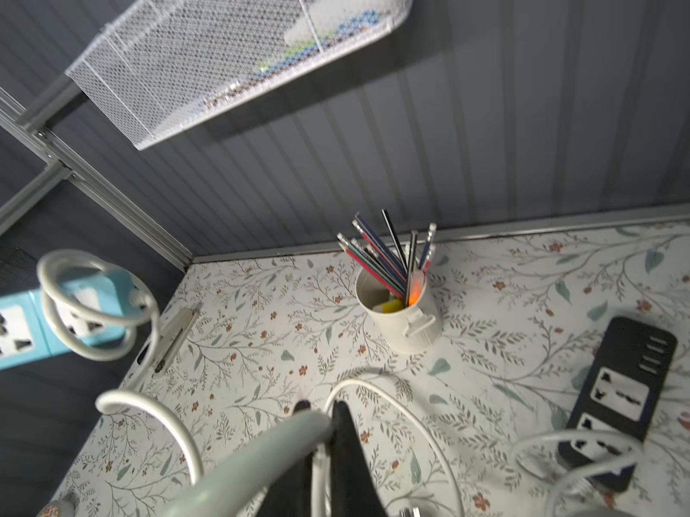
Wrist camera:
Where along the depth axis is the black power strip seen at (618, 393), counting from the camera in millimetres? 298 millimetres
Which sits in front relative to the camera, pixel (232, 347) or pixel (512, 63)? pixel (512, 63)
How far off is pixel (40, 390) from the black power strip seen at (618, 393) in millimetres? 983 millimetres
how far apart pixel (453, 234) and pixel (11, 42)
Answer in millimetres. 815 millimetres
